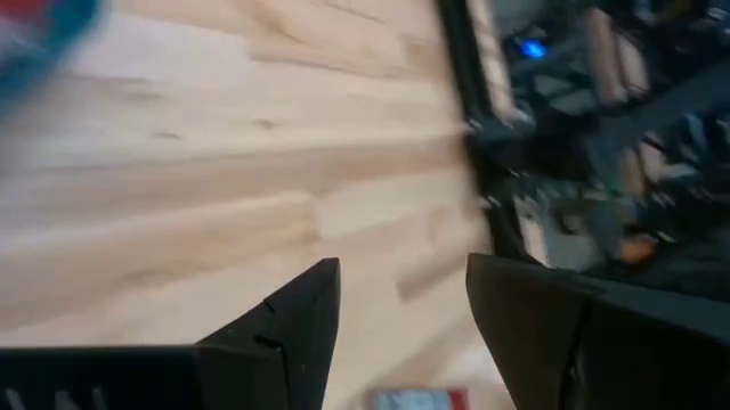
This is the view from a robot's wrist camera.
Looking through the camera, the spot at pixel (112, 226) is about 22.2 cm away.
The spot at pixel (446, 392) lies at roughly 43.5 cm from the camera.
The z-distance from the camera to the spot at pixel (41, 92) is 20.9 cm.
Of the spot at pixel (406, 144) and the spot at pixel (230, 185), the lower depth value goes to the spot at pixel (230, 185).
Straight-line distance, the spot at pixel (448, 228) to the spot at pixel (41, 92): 44.8 cm.
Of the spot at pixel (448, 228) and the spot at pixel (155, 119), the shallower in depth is the spot at pixel (155, 119).
